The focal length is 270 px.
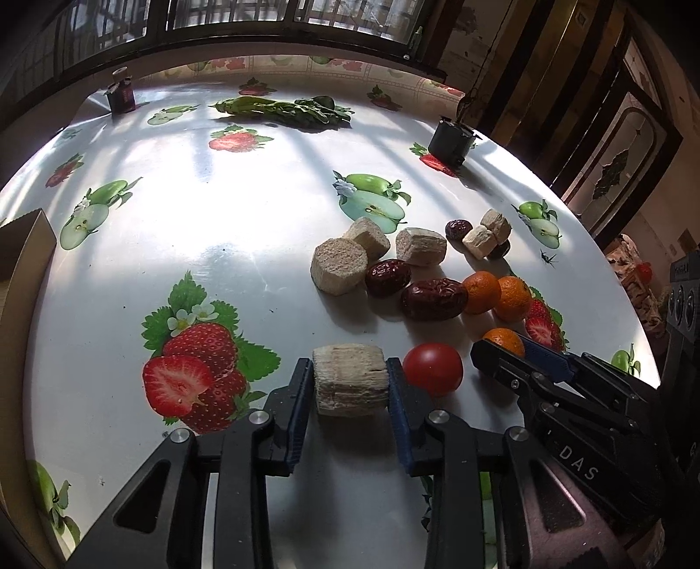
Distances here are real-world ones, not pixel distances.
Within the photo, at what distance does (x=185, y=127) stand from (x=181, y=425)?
1.148 ft

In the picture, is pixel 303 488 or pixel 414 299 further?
pixel 414 299

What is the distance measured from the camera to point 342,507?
0.311 ft

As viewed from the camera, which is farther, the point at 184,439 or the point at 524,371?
the point at 524,371

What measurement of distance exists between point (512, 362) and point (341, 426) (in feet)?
0.31

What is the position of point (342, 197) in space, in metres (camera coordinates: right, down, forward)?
(-0.005, -0.083, 0.219)

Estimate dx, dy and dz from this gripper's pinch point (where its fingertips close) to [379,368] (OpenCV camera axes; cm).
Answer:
(1.3, -0.5, -2.4)

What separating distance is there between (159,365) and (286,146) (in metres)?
0.25

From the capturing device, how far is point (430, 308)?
0.15 meters

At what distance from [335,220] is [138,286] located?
0.487ft

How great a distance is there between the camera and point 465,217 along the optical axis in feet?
0.84

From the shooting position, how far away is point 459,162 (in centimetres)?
33.0

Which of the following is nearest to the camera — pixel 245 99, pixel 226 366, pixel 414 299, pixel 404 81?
pixel 226 366

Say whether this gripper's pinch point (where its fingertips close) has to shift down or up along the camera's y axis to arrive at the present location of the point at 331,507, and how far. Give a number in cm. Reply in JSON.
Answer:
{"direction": "down", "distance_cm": 6.1}

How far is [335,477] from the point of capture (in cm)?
10.3

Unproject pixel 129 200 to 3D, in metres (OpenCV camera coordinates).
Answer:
(-0.190, -0.082, 0.164)

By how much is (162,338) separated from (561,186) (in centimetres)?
270.6

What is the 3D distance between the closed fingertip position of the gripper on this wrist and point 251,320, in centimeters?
5.7

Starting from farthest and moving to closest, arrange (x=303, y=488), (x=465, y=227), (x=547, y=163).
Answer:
1. (x=547, y=163)
2. (x=465, y=227)
3. (x=303, y=488)

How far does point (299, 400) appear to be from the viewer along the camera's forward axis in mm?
89

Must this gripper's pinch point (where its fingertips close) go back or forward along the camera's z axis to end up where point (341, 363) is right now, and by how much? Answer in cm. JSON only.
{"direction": "back", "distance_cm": 2.5}

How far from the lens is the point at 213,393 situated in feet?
0.37

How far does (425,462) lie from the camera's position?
6.2 centimetres

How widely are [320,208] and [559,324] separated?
24.7 cm

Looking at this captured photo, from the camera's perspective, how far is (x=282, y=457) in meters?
0.07

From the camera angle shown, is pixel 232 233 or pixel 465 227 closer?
pixel 232 233

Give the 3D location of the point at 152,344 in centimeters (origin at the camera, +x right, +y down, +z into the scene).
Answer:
(-10.5, 2.6, 11.4)
